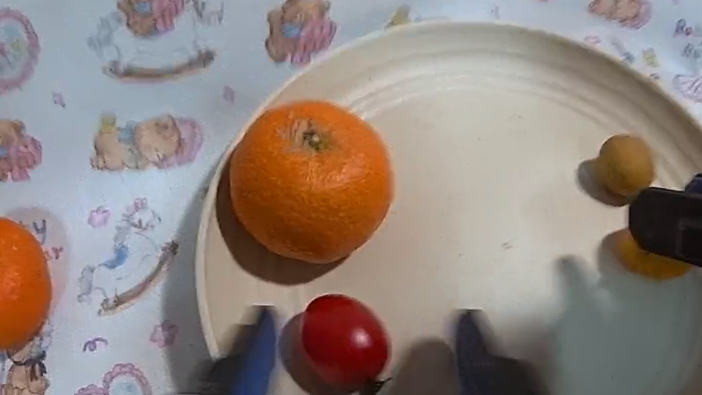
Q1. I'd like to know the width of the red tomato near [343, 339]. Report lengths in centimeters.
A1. Approximately 2.3 centimeters

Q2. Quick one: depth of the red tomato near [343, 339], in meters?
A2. Approximately 0.118 meters

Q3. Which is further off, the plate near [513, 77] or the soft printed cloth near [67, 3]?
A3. The plate

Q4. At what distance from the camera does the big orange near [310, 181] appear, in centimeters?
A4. Approximately 12.3 centimeters

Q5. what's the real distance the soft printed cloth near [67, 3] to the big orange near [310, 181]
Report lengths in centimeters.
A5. Approximately 10.5 centimeters

